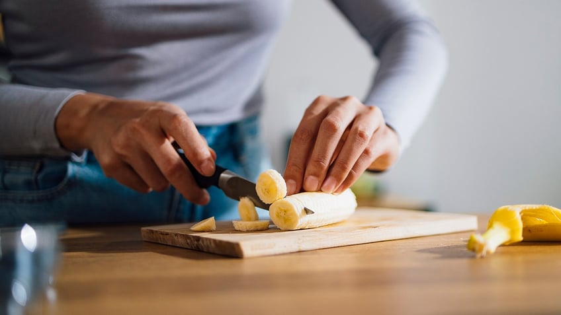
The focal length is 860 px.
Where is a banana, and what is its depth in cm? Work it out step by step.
Location: (315, 203)
Edges: (270, 215), (356, 203)
Size in pixels = sqrt((356 - 270)^2 + (215 - 203)^2) = 87 px
Physical size ≈ 8.5 cm
Depth = focal length * physical size / size in pixels = 860 * 8.5 / 87 = 84.0 cm
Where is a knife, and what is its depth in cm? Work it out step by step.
Location: (229, 183)
Edges: (176, 149), (309, 214)
Size in pixels = sqrt((309 - 176)^2 + (214 - 149)^2) = 148 px
Physical size ≈ 15.5 cm
Depth = focal length * physical size / size in pixels = 860 * 15.5 / 148 = 90.1 cm
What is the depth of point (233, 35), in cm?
104.0
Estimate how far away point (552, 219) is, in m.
0.782
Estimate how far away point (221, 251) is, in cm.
76.3
